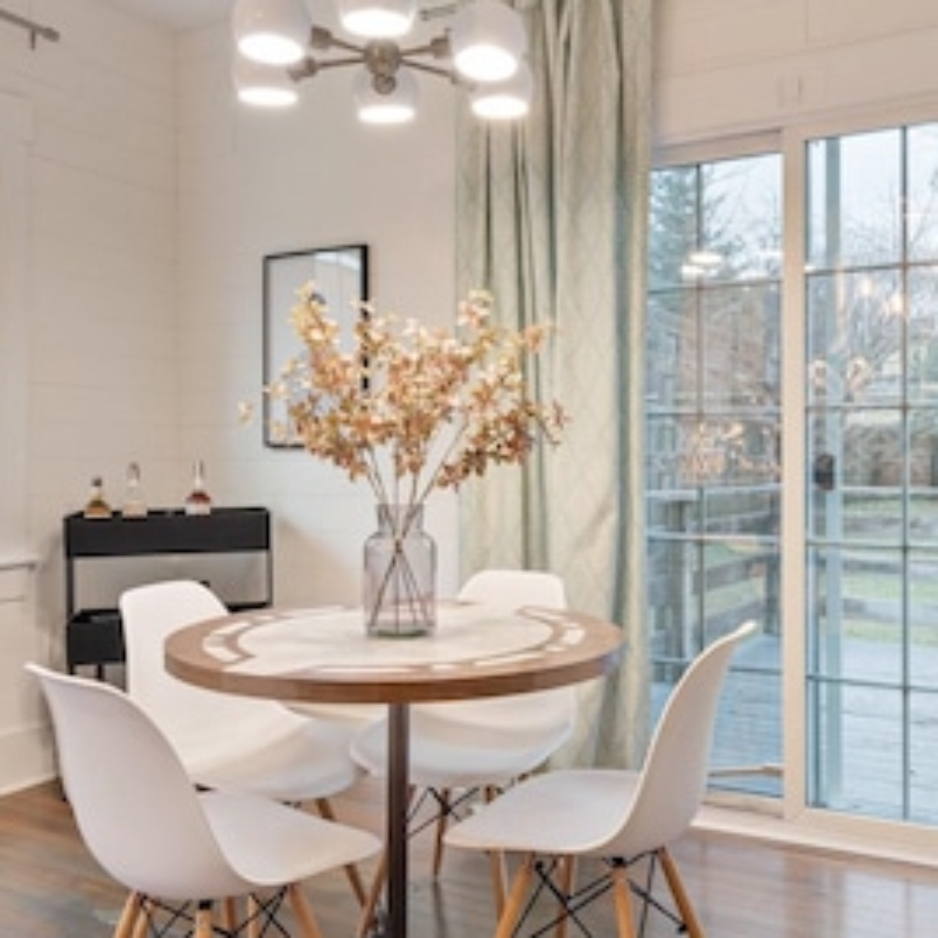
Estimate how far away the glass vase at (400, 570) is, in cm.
243.0
